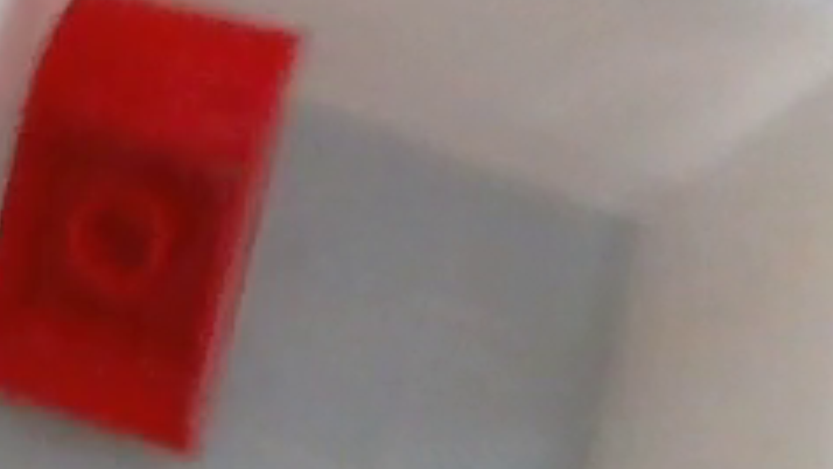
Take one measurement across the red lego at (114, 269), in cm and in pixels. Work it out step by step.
True size ~ 6.0 cm
Opposite edges: (79, 415), (179, 7)
Apparent size = sqrt((179 - 79)**2 + (415 - 7)**2) = 420 px
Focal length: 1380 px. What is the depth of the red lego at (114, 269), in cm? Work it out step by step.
Depth = focal length * true size / apparent size = 1380 * 6.0 / 420 = 19.7 cm
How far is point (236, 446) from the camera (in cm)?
21.1
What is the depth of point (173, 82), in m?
0.199
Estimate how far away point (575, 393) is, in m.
0.223
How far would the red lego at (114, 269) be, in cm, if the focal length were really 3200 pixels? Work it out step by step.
Depth = focal length * true size / apparent size = 3200 * 6.0 / 420 = 45.7 cm
